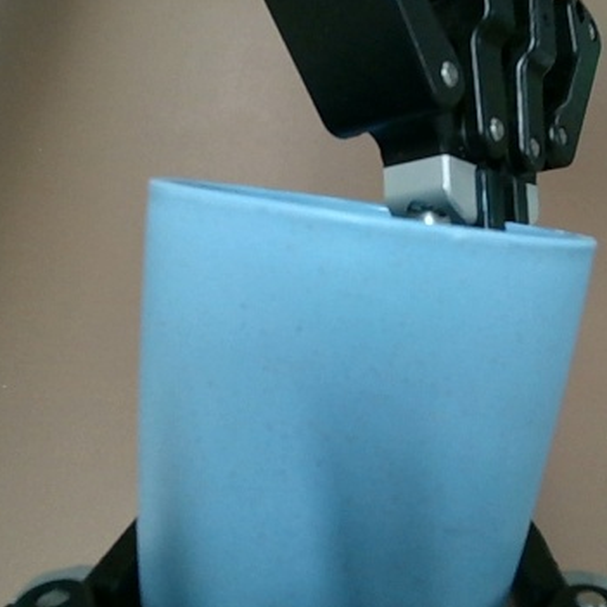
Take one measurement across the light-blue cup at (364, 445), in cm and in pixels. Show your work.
Actual size ~ 6.3 cm
Opposite edges: (141, 424), (544, 462)
Size in the image = sqrt((544 - 141)**2 + (462 - 424)**2) = 405 px
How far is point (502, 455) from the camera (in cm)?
10.1
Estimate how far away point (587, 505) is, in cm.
51.8
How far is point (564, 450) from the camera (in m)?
0.54
